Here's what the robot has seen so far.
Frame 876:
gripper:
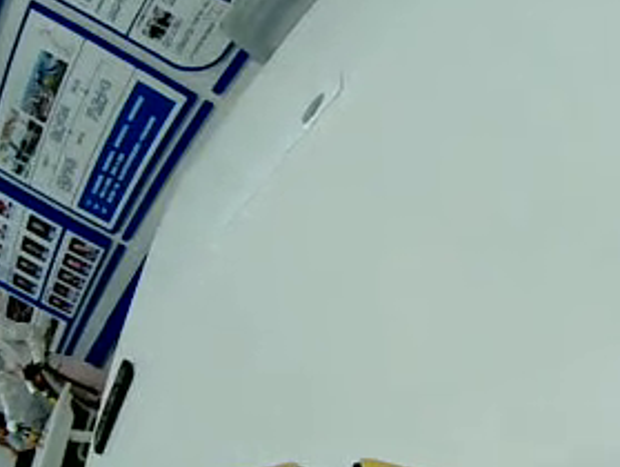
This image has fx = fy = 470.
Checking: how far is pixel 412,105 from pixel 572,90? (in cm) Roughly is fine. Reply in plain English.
About 14 cm, straight-line.
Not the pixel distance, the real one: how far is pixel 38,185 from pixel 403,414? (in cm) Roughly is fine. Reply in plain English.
The distance is about 285 cm.
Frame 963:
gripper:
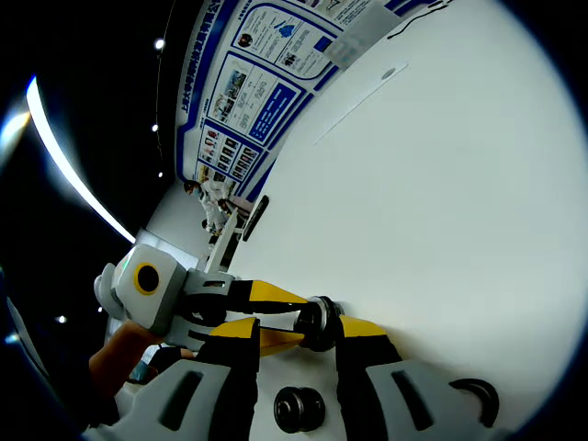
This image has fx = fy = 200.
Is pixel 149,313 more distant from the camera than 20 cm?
nope
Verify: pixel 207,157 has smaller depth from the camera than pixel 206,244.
yep
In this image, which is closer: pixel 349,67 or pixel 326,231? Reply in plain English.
Closer: pixel 326,231
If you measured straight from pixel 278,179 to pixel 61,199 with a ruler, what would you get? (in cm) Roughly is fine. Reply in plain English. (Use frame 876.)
251 cm
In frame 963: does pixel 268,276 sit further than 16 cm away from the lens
yep
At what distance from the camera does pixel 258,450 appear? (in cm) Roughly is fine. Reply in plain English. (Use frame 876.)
Depth: 25 cm.
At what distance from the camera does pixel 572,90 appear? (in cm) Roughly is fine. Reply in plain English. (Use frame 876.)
Estimated at 18 cm.
